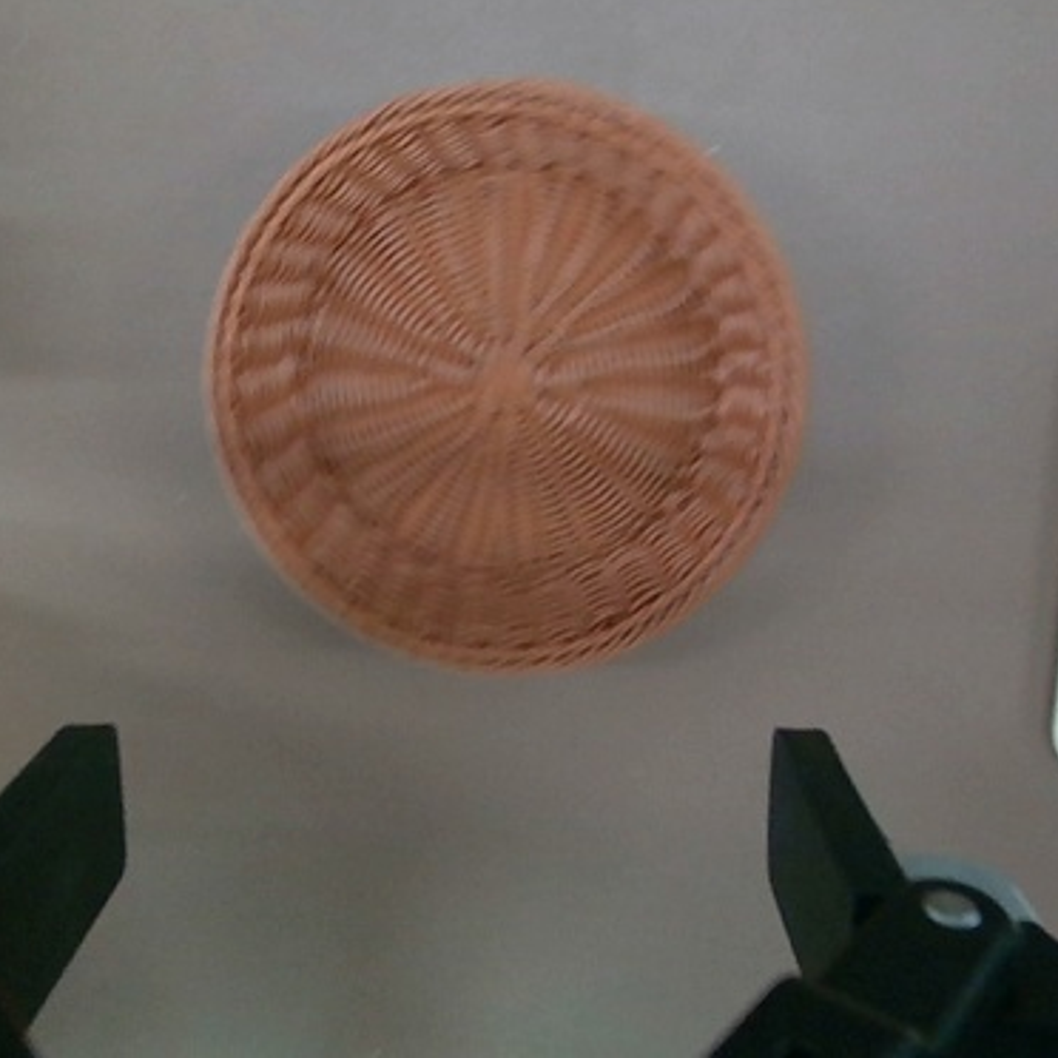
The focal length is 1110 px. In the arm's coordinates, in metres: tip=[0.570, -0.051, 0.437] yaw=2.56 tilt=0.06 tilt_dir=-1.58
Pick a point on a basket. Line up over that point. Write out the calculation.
Basket: pixel (507, 379)
Going straight down, the gripper lands at: (535, 396)
Gap right in the picture ≈ -0.015 m
Gap up in the picture ≈ 0.010 m
Picture right, in the arm's axes = (cos(yaw), sin(yaw)) = (cos(2.56), sin(2.56)) = (-0.836, 0.549)
Picture up, in the arm's axes = (-sin(yaw), cos(yaw)) = (-0.549, -0.836)
Move = gap right × picture right + gap up × picture up = -0.015 × (-0.836, 0.549) + 0.010 × (-0.549, -0.836) = (0.007, -0.017) m
Target = tip + move = (0.570, -0.051) + (0.007, -0.017) = (0.577, -0.068) m
Distance to move = √(0.007² + (-0.017)²) = 0.018 m
Already lined up (within 0.02 m)? 0.018 < 0.02, so yes
